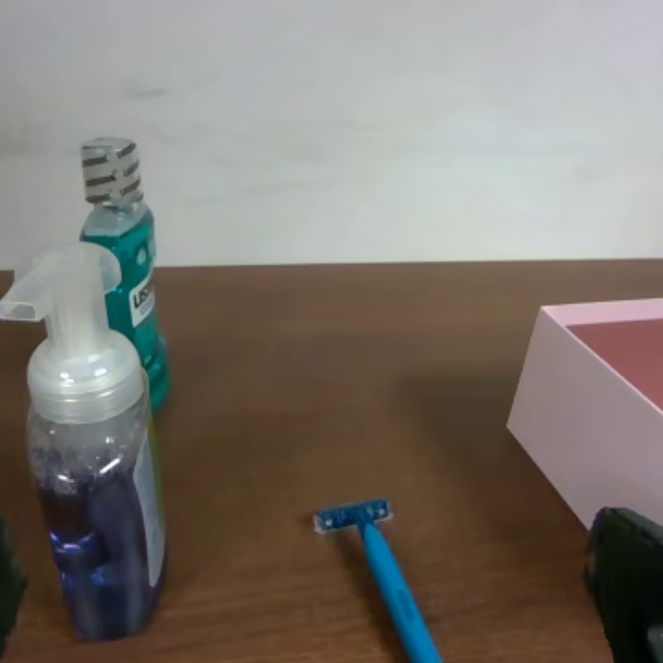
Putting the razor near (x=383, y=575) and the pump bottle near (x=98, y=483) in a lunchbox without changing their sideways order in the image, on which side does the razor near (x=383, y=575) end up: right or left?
right
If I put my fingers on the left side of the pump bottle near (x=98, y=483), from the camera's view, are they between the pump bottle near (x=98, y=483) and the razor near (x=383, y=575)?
no
